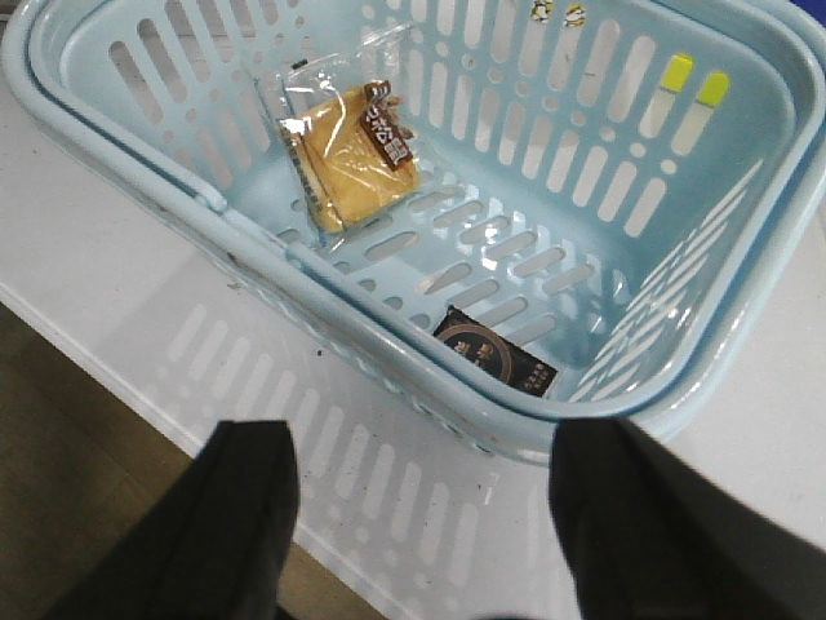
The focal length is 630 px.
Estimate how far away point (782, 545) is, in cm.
7.5
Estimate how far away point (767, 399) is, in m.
0.388
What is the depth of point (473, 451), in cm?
37.7
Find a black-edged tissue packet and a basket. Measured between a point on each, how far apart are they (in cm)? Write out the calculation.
Black-edged tissue packet: at (474, 341), depth ≈ 37.0 cm
Basket: at (629, 193), depth ≈ 38.6 cm
Gap in the image plane ≈ 13.0 cm
Depth gap = 38.6 - 37.0 = 1.6 cm
Straight-line distance = sqrt(gap in the image plane^2 + depth gap^2) = sqrt(13.0^2 + 1.6^2) = 13.1 cm
